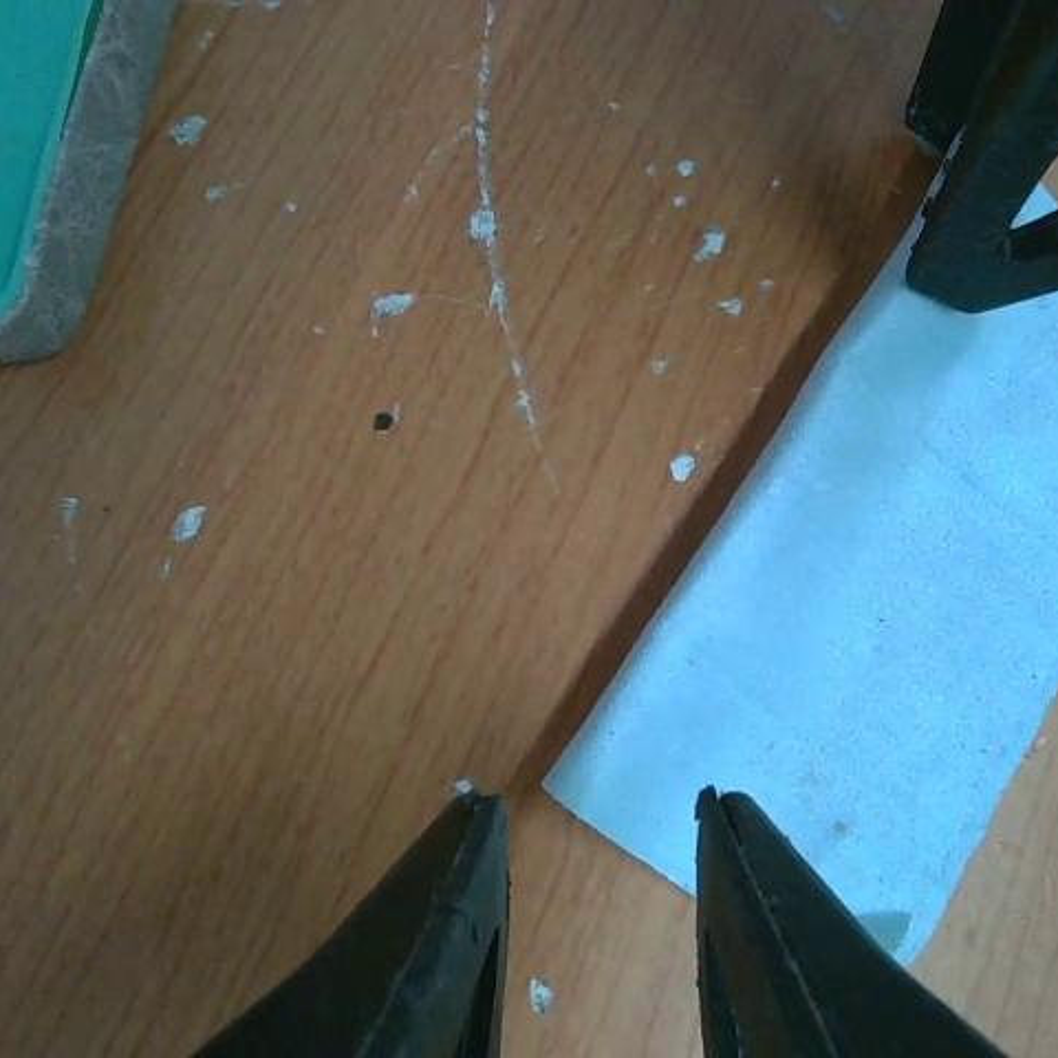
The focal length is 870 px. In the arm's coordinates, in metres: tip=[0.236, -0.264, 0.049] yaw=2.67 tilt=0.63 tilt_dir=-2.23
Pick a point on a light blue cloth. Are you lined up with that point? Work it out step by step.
Light blue cloth: pixel (854, 662)
Spot straight below the gripper: (569, 803)
Error right in the picture: about 0.047 m
Error up in the picture: about 0.022 m
Picture right, in the arm's axes = (cos(yaw), sin(yaw)) = (cos(2.67), sin(2.67)) = (-0.891, 0.454)
Picture up, in the arm's axes = (-sin(yaw), cos(yaw)) = (-0.454, -0.891)
Move = error right * picture right + error up * picture up = 0.047 * (-0.891, 0.454) + 0.022 * (-0.454, -0.891) = (-0.052, 0.002) m
Target = tip + move = (0.236, -0.264) + (-0.052, 0.002) = (0.184, -0.262) m
Distance to move = sqrt((-0.052)^2 + 0.002^2) = 0.052 m
Lined up (within 0.02 m)? 0.052 >= 0.02, so no
